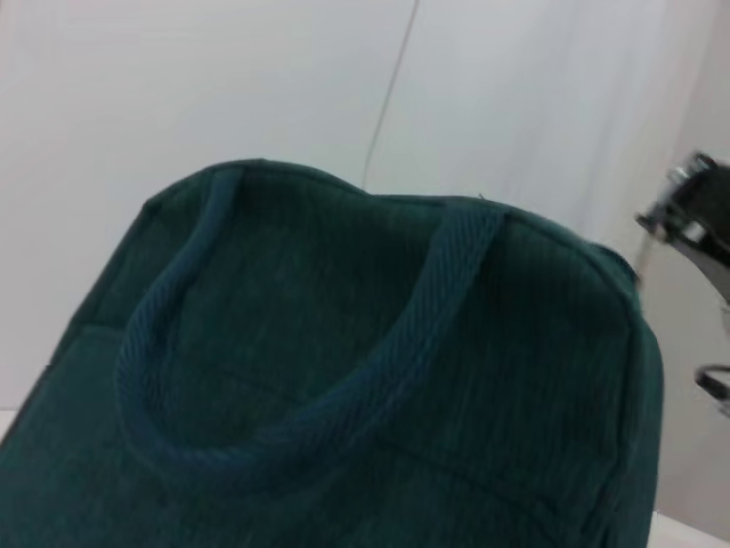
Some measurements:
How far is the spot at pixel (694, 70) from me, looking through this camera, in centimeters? 159.6 cm
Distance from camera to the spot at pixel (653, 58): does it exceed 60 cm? yes
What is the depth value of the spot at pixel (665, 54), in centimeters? 138.3 cm
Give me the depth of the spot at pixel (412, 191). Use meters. 0.777 m
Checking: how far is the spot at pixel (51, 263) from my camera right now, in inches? 18.0 in
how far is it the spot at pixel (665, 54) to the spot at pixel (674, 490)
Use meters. 0.910 m
